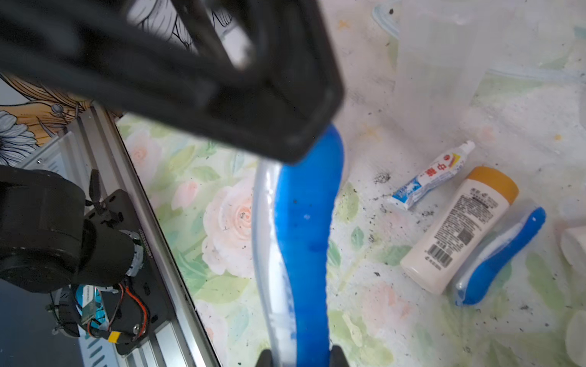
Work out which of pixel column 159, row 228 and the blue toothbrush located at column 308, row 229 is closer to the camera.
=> The blue toothbrush located at column 308, row 229, by the look of it.
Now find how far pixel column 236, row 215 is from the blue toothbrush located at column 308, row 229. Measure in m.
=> About 0.240 meters, straight-line.
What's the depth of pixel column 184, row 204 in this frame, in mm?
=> The depth is 329 millimeters.
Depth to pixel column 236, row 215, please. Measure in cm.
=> Around 30.1 centimeters.
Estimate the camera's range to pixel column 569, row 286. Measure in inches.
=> Maybe 7.6 inches.
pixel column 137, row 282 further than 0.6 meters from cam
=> No.
